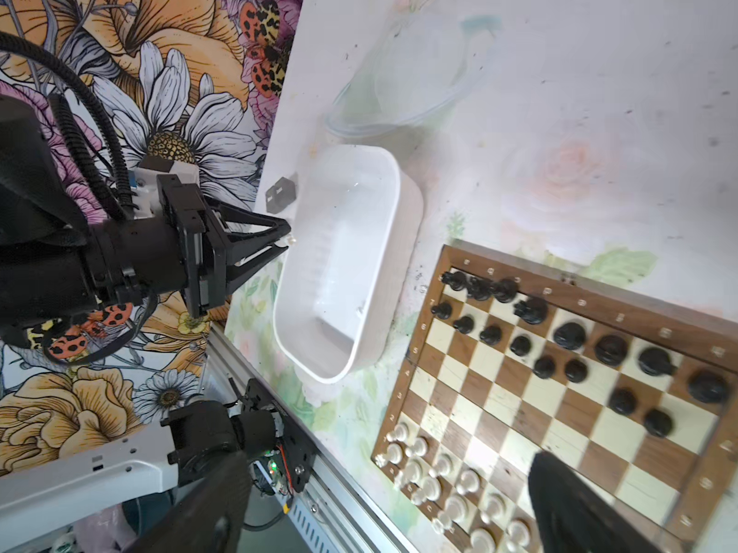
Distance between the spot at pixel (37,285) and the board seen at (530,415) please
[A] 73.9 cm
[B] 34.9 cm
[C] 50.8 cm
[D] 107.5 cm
B
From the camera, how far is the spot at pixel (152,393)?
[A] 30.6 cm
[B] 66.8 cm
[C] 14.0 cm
B
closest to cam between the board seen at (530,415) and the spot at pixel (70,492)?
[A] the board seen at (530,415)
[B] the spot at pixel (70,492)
A
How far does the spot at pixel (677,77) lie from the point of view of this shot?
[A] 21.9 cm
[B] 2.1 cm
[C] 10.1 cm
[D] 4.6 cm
A
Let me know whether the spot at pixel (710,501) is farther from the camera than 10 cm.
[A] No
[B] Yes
B
